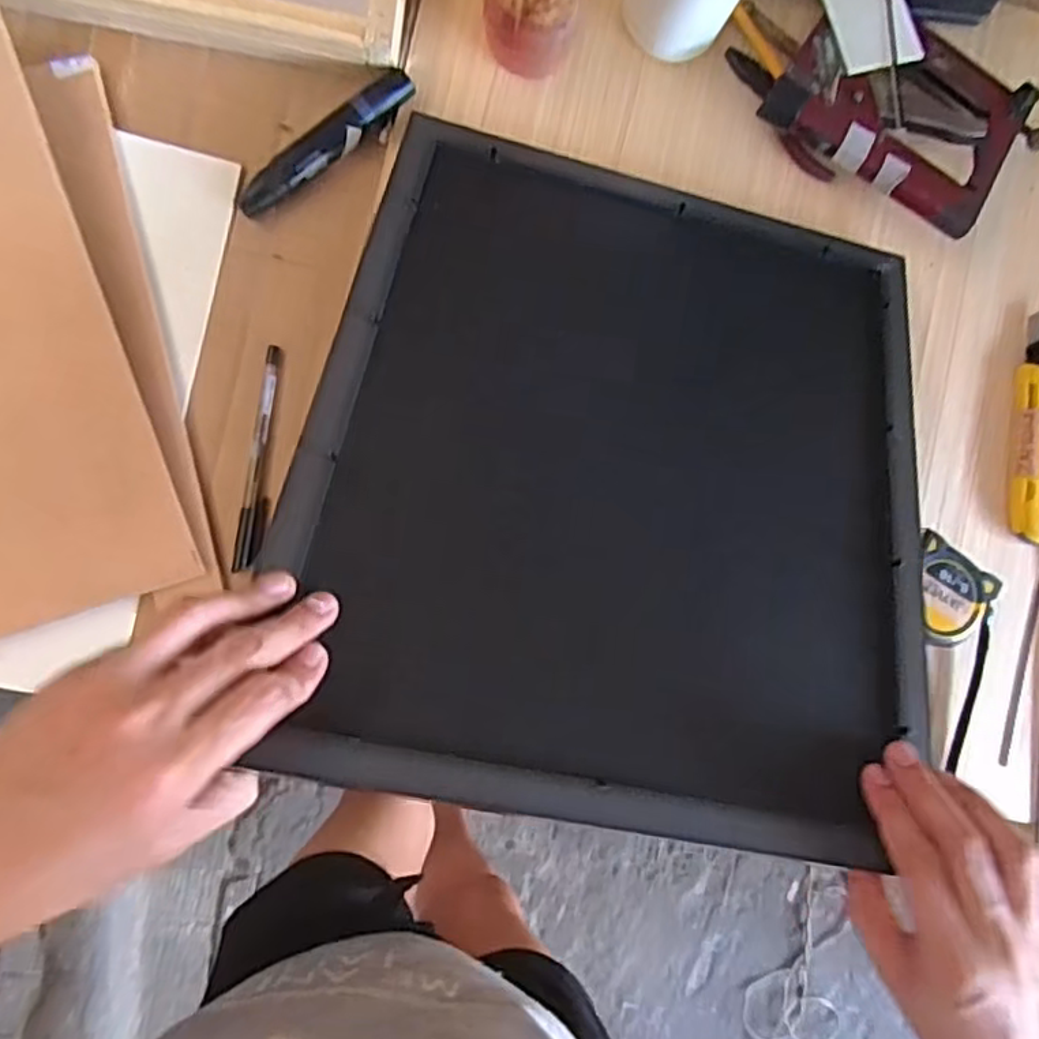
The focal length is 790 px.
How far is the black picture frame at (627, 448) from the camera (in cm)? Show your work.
Edge pixels: (259, 547), (924, 657)
Physical size ~ 38.2 cm
Size in pixels = sqrt((924 - 259)**2 + (657 - 547)**2) = 674 px
Depth = focal length * physical size / size in pixels = 790 * 38.2 / 674 = 44.8 cm
